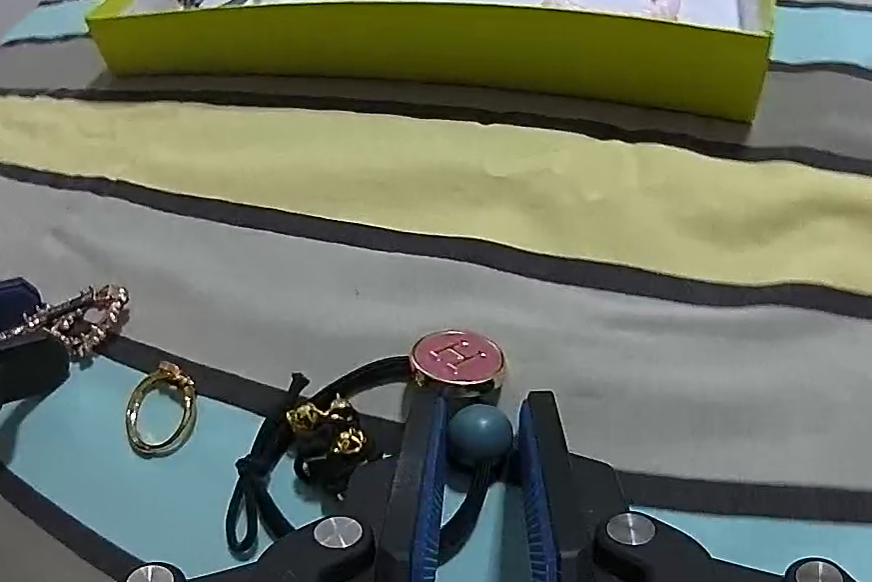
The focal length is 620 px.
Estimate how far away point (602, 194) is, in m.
0.162
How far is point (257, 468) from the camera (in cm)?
12.3
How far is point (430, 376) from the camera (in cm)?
12.4
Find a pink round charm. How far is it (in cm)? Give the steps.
Position in the image: (457, 360)
Edges: (409, 359), (504, 359)
Apparent size = 504 - 409 = 95 px
Physical size ≈ 2.0 cm
Distance from the camera = focal length × physical size / apparent size = 620 × 2.0 / 95 = 13.1 cm
